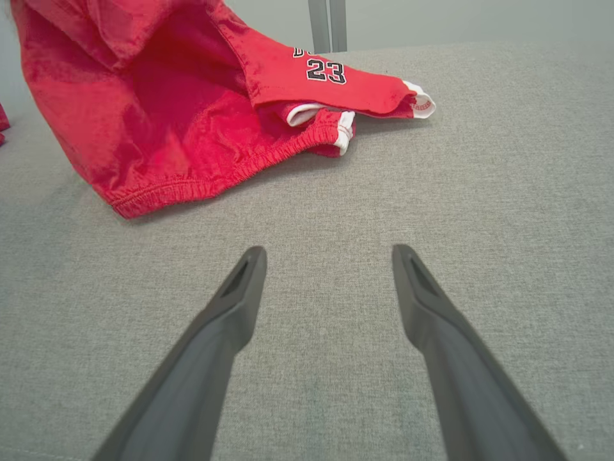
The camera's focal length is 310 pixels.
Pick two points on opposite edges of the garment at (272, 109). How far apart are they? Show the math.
True span ~ 30.5 cm
Edges: (39, 109), (433, 109)
Apparent span = 433 - 39 = 394 px
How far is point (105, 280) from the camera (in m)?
0.223
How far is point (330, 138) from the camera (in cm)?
23.9
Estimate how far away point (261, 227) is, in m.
0.232
